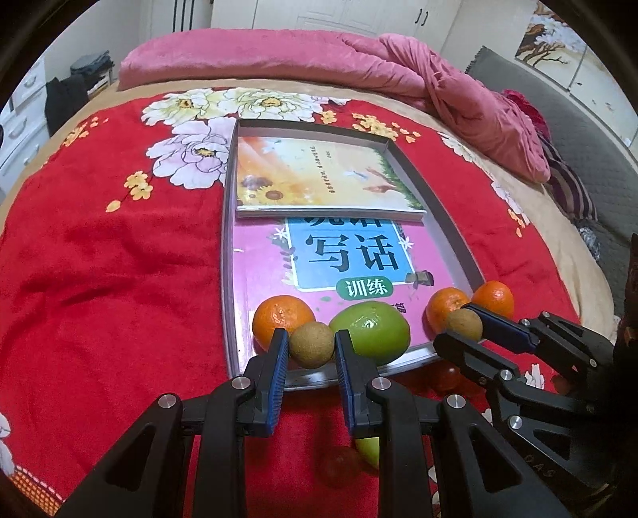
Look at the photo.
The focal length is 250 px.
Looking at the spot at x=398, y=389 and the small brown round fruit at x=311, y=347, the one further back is the small brown round fruit at x=311, y=347.
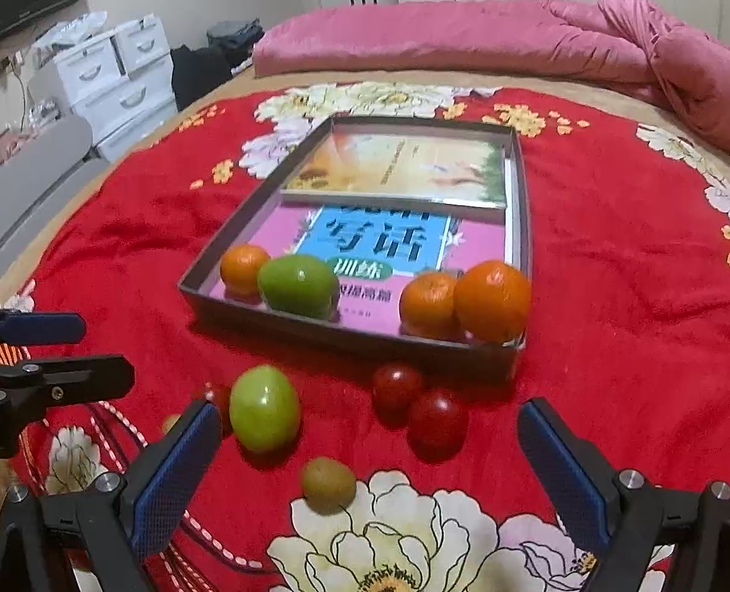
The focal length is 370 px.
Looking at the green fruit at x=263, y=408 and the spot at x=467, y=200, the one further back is the spot at x=467, y=200.
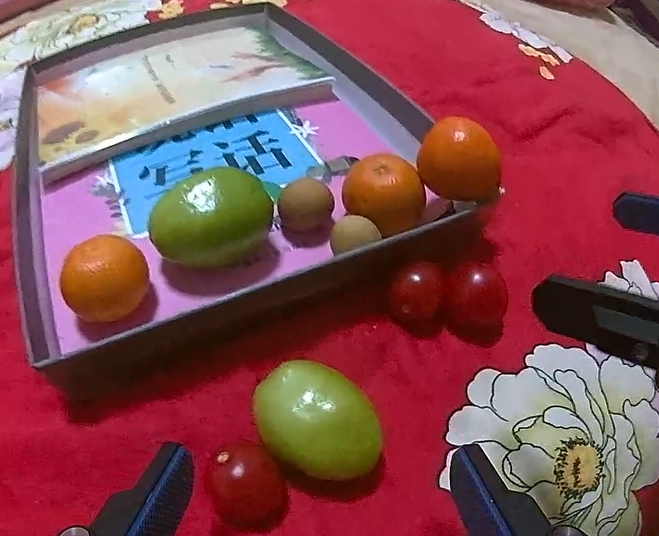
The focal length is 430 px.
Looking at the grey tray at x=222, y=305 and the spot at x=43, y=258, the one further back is the spot at x=43, y=258.
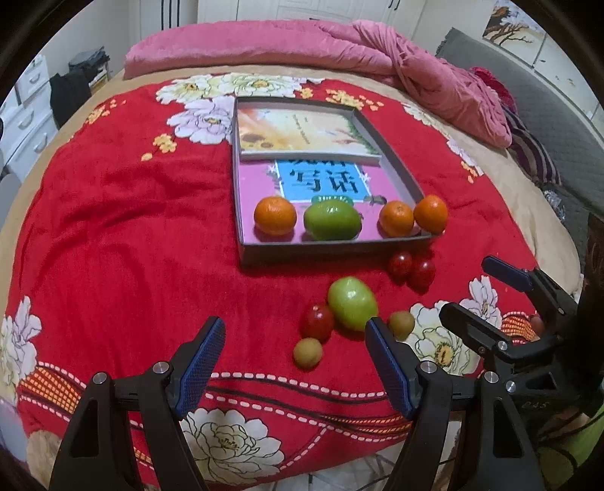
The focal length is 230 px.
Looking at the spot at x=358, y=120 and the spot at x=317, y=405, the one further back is the spot at x=358, y=120.
